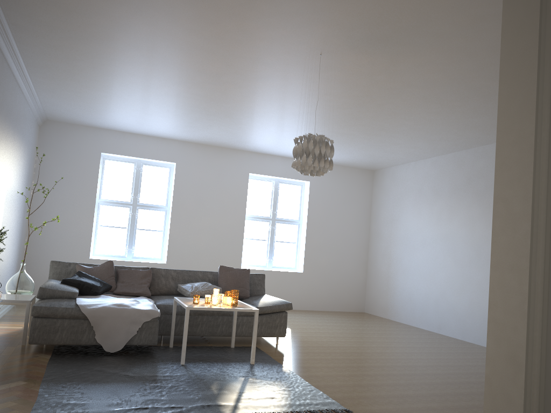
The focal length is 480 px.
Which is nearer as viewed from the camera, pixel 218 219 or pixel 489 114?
pixel 489 114

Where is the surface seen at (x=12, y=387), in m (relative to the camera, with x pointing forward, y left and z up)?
(3.19, 1.76, -1.17)

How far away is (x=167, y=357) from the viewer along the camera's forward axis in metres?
4.35

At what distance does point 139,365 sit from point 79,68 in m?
3.10

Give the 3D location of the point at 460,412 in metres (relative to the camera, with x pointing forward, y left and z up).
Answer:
(3.47, -1.35, -1.44)

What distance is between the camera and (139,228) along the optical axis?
8.10 meters

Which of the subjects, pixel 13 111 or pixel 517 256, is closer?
pixel 517 256

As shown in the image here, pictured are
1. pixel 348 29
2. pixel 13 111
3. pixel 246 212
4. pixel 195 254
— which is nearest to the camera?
pixel 348 29

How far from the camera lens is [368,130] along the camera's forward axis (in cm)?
652

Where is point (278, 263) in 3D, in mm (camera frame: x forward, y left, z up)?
(8967, -66, -935)

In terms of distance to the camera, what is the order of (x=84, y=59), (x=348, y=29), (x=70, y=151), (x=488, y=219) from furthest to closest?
(x=70, y=151)
(x=488, y=219)
(x=84, y=59)
(x=348, y=29)

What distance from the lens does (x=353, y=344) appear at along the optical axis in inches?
227

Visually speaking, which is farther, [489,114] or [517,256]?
[489,114]

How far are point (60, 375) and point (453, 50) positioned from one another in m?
3.97

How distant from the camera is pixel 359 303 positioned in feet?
30.4

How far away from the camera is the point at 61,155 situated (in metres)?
7.49

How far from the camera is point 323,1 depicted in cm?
327

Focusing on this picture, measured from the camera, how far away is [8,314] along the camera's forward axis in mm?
5899

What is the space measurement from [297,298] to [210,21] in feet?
19.7

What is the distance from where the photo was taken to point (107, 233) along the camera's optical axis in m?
7.93

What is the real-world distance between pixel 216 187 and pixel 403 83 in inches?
173

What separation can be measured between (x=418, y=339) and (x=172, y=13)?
520 cm

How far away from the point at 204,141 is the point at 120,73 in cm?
300
